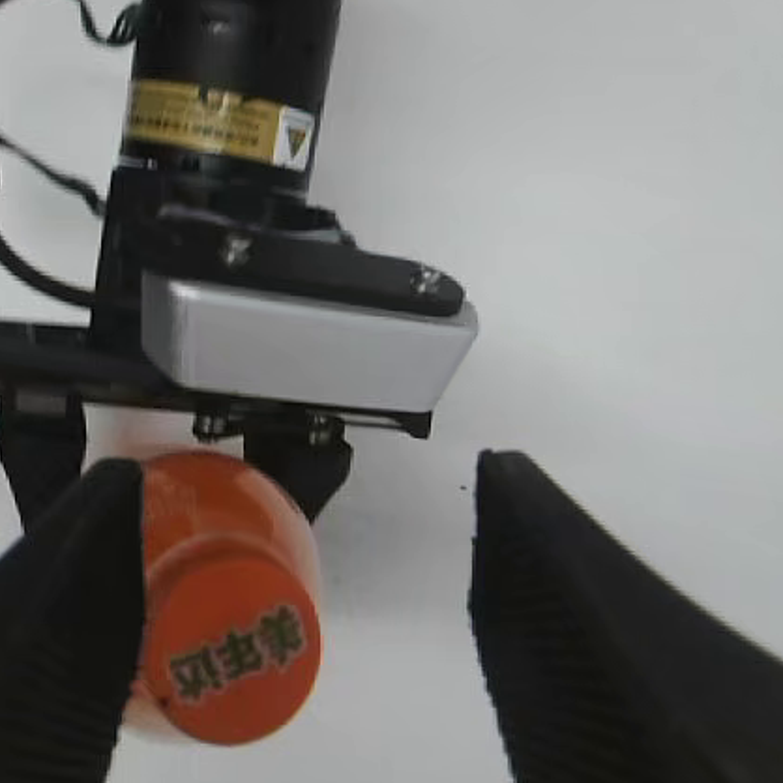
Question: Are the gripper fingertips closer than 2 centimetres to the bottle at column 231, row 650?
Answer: Nope

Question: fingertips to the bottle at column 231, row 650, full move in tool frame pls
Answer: Left 1.3 centimetres / down 3.0 centimetres / forward 1.0 centimetres

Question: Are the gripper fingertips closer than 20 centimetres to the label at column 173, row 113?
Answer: Yep

